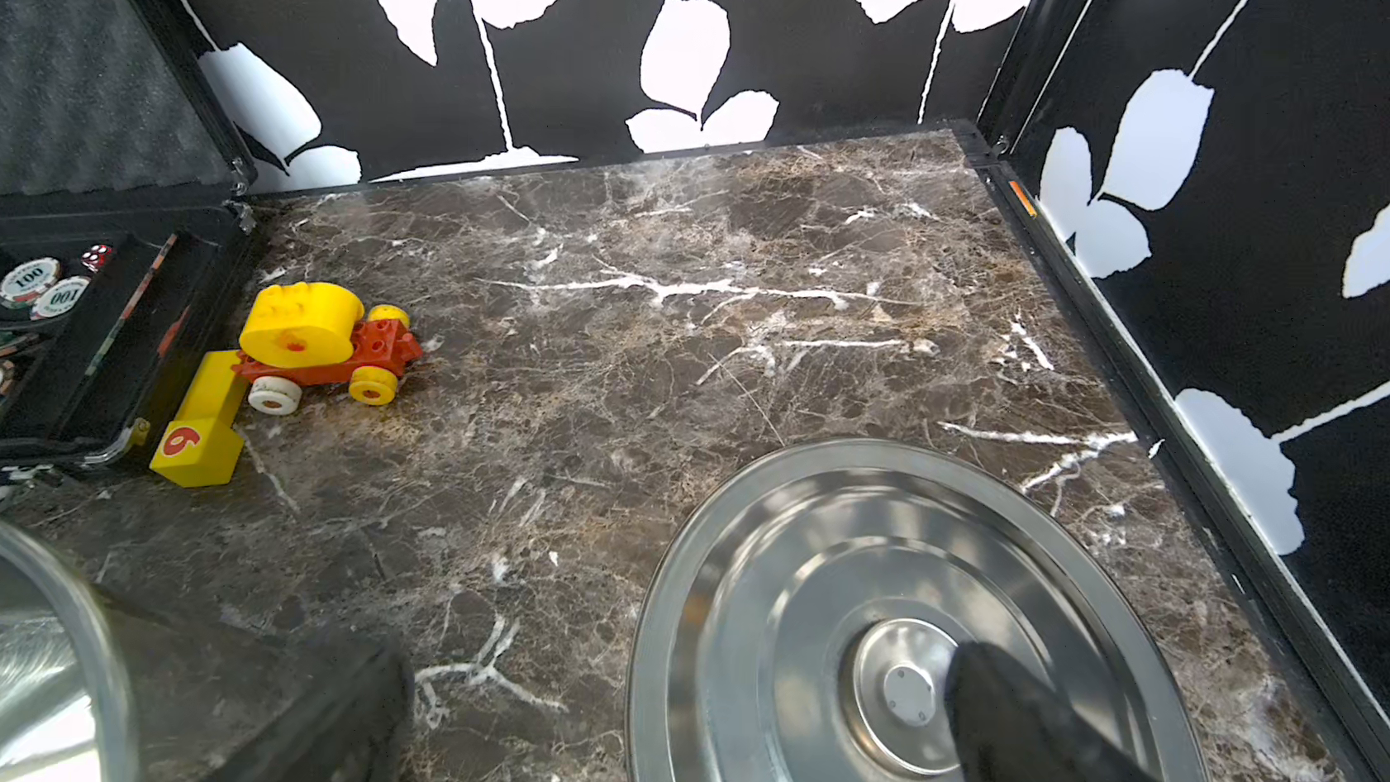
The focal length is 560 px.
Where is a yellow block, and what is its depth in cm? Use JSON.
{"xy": [197, 452], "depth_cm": 32.6}
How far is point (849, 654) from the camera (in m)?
0.266
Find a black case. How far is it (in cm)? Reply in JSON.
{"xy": [64, 139], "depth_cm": 41.0}
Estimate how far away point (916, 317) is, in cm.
39.9
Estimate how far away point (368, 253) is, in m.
0.450
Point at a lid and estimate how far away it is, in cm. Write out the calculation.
Location: (858, 555)
Opposite edges: (637, 634), (1147, 634)
Size in the image = 1147 - 637 = 510 px
Real size: about 26.0 cm
Distance = focal length * real size / size in the image = 560 * 26.0 / 510 = 28.5 cm
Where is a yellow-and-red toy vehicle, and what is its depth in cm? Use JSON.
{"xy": [312, 339], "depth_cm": 33.8}
